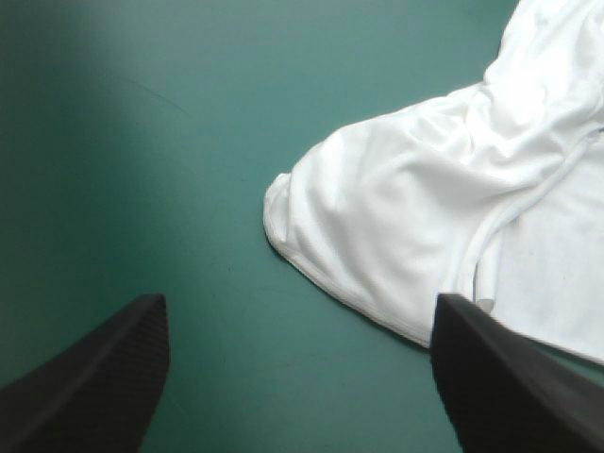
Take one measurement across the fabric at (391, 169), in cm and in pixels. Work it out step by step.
Physical size ≈ 18.7 cm
Endpoints: (294, 167), (566, 174)
Size in the image = √((566 − 294)² + (174 − 167)²) = 272 px
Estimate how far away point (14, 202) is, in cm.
32.0
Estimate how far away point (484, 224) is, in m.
0.289
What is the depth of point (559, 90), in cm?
34.9
